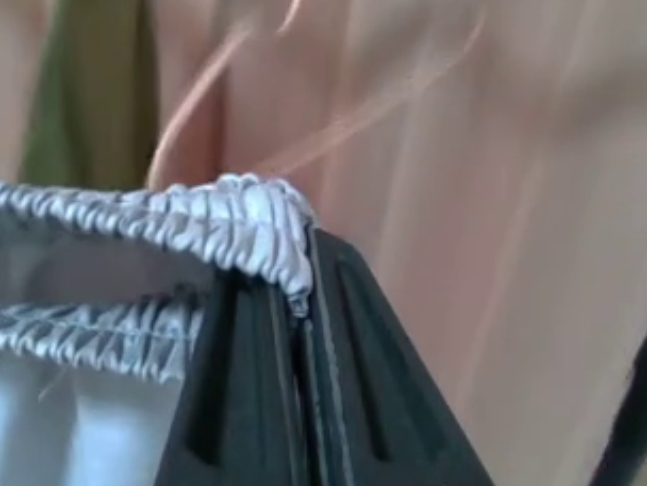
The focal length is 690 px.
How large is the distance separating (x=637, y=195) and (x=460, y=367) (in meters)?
0.23

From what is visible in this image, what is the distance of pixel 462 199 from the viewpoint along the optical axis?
0.64 metres

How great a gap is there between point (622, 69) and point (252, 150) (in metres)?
0.32

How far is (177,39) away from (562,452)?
1.850 ft

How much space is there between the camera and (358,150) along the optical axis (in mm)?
655

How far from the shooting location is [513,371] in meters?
0.70

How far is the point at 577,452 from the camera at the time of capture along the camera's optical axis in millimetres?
720

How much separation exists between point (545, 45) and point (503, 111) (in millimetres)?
59

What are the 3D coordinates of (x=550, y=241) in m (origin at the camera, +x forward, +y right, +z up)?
(0.636, 0.197, 0.000)

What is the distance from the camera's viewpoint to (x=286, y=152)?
673mm

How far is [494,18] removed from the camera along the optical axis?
574 millimetres

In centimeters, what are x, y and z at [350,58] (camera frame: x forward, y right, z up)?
(62.0, 2.2, 16.1)

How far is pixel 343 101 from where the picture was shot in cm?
63.8

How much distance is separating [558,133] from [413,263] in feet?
0.57

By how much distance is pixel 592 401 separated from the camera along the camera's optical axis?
69.1 cm

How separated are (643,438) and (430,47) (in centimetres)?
34.2

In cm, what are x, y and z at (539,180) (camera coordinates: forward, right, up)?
(61.5, 18.1, 5.3)

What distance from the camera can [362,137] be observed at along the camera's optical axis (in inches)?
25.51
